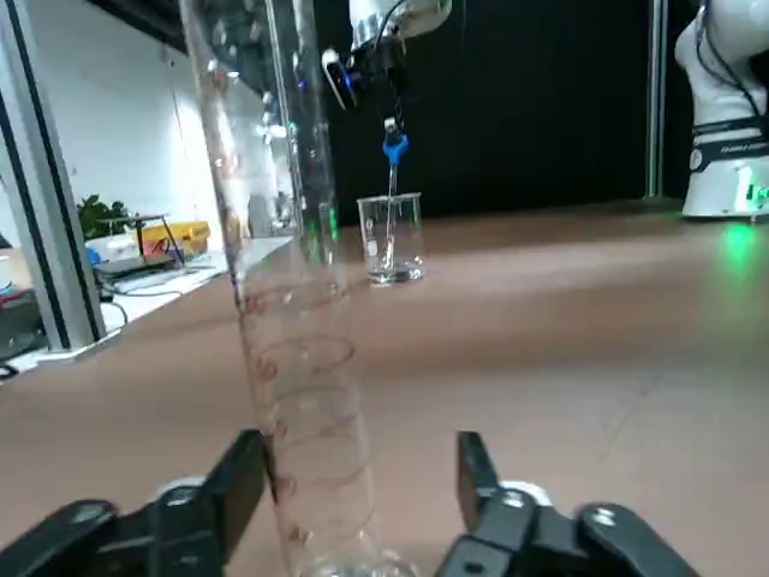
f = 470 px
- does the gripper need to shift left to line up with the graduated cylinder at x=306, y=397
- yes
